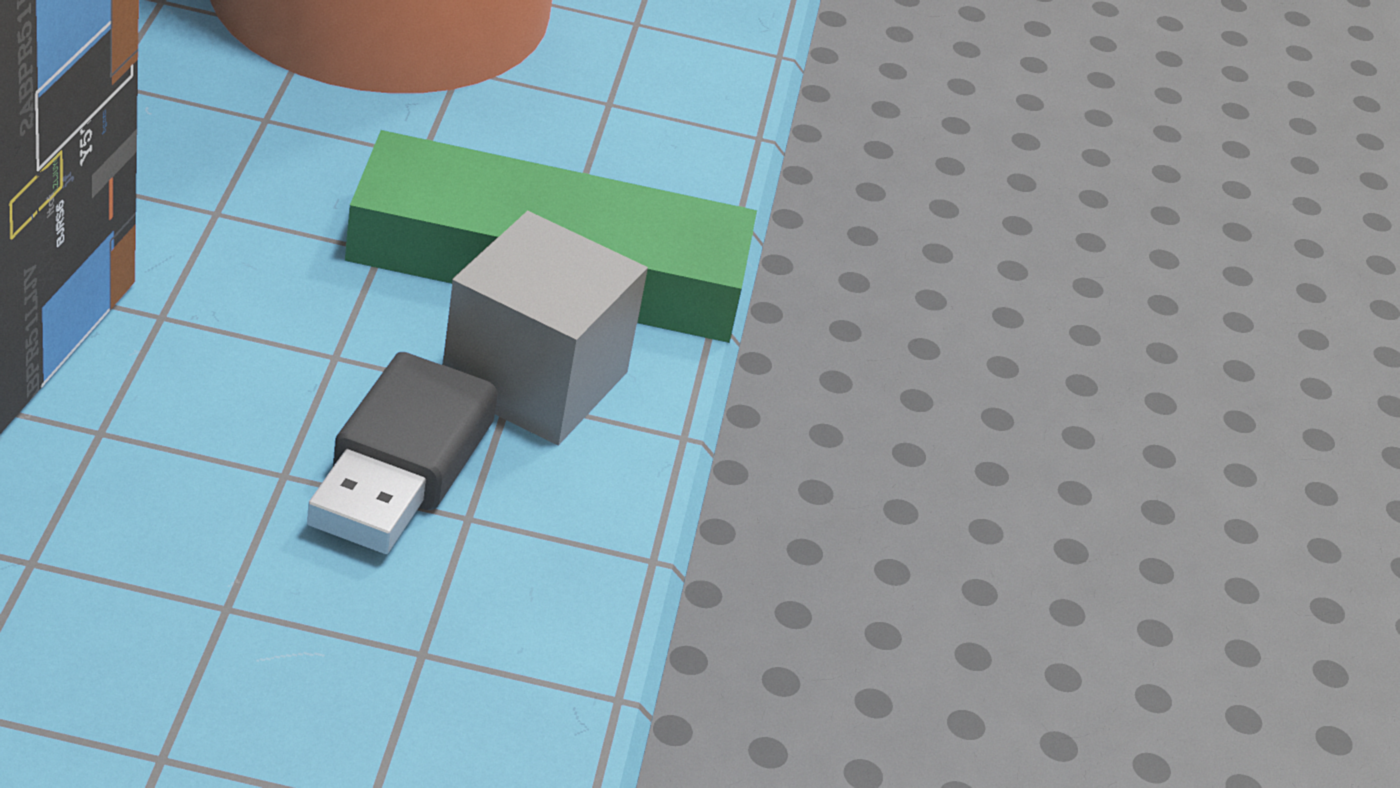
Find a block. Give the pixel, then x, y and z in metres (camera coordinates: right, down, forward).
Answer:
[484,194], at (-0.033, -0.031, 0.376)

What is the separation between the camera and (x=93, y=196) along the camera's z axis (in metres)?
0.338

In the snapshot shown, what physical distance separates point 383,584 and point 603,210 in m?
0.079

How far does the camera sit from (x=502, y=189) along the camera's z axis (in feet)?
1.239

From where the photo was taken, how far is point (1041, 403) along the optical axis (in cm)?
169.1

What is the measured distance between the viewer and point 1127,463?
5.442 ft

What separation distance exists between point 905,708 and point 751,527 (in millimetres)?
166

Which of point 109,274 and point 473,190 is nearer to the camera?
point 109,274

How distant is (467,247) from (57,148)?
0.070 meters

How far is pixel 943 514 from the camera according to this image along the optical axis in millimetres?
1591

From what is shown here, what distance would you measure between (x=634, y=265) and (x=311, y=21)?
84 millimetres

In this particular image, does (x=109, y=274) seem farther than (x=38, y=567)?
Yes

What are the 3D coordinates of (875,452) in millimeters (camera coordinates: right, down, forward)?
(116, 39, 1625)

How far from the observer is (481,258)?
13.75 inches

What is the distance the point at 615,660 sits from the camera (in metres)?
0.324

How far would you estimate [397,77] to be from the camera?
1.339 feet

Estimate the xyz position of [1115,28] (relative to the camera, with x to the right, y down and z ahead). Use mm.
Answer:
(352, -310, 2076)

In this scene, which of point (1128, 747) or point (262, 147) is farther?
point (1128, 747)
